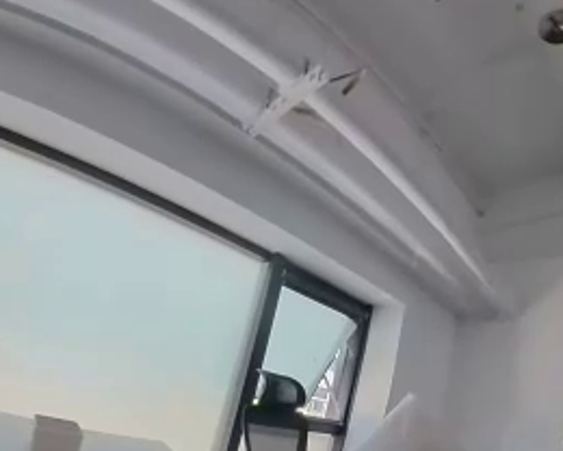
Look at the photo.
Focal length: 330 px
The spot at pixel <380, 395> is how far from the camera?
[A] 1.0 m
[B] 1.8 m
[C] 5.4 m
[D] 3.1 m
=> B
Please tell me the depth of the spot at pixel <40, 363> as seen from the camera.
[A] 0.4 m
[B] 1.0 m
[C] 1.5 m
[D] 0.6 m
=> B
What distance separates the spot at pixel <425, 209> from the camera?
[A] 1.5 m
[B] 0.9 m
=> A
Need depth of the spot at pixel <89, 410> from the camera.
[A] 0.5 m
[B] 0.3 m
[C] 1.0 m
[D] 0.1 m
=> C
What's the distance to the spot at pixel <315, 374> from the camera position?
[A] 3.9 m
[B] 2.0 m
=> B
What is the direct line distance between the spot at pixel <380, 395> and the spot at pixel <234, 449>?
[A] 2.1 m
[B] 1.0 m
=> B
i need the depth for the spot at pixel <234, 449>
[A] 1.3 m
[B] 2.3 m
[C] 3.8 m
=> A
